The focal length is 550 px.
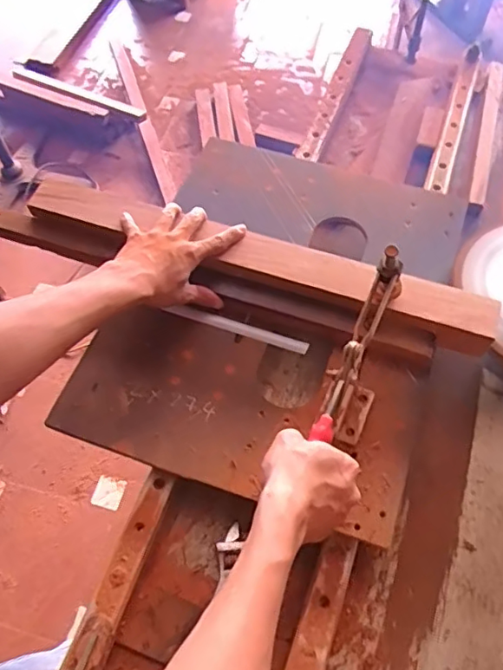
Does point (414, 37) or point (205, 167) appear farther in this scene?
point (414, 37)

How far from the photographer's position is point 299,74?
2.28 metres

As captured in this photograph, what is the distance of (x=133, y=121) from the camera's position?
1.97 meters

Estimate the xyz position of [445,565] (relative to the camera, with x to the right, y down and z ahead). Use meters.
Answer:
(0.210, 0.249, 0.593)

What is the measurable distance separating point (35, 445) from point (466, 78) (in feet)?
4.27

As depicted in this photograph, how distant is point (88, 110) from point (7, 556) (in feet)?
4.66

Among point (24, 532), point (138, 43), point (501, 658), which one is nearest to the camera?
point (501, 658)

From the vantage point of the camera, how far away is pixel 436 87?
3.208 feet

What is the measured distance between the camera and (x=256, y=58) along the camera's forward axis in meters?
2.31

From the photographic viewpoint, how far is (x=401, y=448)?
0.61 meters

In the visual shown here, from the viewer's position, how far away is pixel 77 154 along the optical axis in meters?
1.91

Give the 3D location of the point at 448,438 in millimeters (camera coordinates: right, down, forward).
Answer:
(238, 124, 661)

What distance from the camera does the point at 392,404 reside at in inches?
24.65

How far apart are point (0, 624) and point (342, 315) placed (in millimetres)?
1152

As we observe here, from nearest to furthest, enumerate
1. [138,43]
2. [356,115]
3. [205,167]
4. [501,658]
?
[501,658], [205,167], [356,115], [138,43]

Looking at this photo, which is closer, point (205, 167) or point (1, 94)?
point (205, 167)

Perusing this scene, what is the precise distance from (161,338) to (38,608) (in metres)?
0.97

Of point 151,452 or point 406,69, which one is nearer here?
point 151,452

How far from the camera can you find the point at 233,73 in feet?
7.43

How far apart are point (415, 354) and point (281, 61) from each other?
81.24 inches

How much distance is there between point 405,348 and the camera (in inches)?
25.30

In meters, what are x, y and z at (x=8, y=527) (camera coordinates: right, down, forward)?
(-0.601, 0.476, 1.365)

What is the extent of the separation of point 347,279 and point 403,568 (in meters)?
0.33
